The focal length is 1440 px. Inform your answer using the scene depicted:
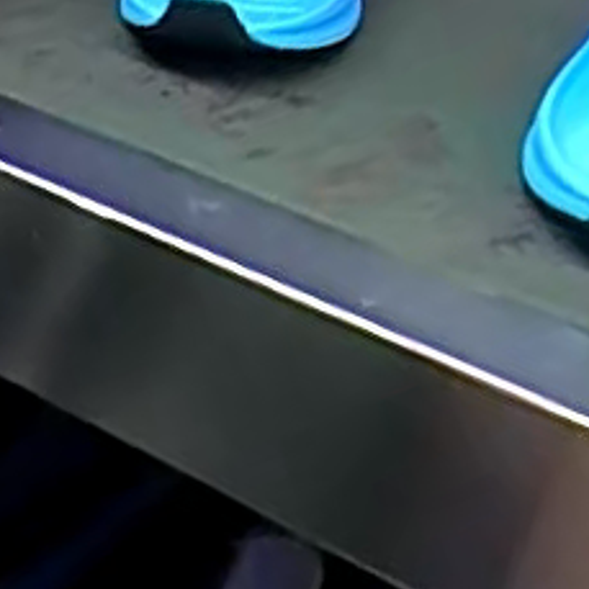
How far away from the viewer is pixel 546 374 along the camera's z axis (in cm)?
41.7

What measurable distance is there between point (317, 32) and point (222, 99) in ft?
0.145

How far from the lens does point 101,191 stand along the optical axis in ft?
1.525

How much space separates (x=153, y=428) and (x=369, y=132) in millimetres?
505

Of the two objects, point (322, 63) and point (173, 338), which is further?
point (173, 338)

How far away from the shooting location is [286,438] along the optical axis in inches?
38.63

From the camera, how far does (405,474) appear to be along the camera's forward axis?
0.976m

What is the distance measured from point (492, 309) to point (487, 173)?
0.087 meters

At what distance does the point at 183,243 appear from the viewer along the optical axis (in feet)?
1.481

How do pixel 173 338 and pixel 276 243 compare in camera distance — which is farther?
pixel 173 338

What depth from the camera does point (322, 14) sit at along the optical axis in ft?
1.837

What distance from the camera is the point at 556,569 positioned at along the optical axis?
944mm

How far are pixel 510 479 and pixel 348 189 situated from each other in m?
0.497

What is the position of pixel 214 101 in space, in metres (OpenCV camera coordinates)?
(-0.031, -0.074, 0.549)

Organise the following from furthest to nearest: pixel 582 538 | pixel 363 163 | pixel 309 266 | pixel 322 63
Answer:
1. pixel 582 538
2. pixel 322 63
3. pixel 363 163
4. pixel 309 266

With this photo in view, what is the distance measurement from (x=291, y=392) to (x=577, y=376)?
554 mm

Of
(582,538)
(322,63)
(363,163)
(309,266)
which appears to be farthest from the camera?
(582,538)

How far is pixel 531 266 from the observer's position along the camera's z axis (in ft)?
1.541

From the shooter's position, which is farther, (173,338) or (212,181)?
(173,338)

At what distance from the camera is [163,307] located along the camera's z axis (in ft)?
3.145

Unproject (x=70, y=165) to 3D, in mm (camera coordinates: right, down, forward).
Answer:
(-76, -44, 483)

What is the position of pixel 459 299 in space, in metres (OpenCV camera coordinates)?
(0.049, 0.002, 0.443)

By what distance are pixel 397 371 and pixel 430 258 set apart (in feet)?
1.629
